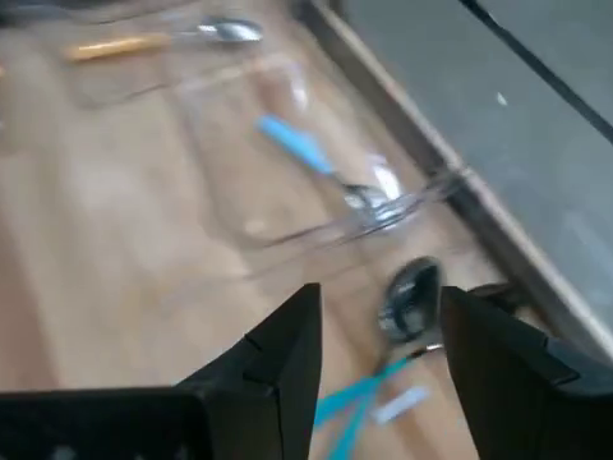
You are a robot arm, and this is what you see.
how far is the black spoon at (408,303) from pixel (181,23) in real life
(Unit: mm) 378
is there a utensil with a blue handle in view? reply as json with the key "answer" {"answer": "yes"}
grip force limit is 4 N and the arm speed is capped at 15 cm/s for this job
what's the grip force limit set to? 4 N
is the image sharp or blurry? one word blurry
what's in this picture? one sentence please a robot gripper is over a drawer or tray holding spoons, some with blue handles, and clear plastic containers.
What's the straight distance from pixel (585,202) over to pixel (510,68) in mm? 704
